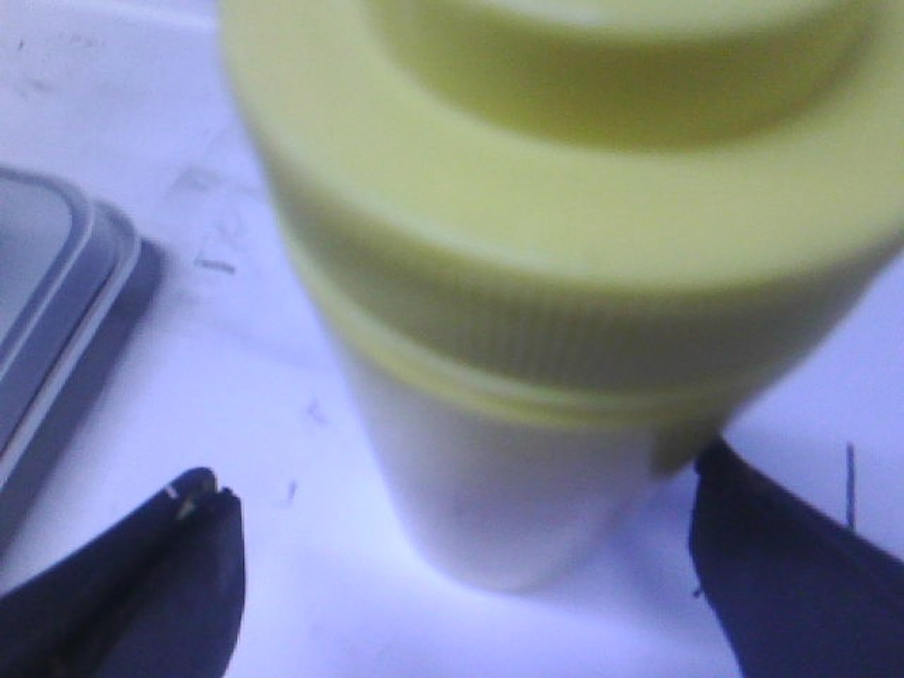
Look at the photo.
Which direction along each gripper axis, and how far, to get the fingertips on the bottle at [565, 283]?
A: right 8 mm, down 51 mm and back 35 mm
B: right 8 mm, up 51 mm and back 35 mm
B
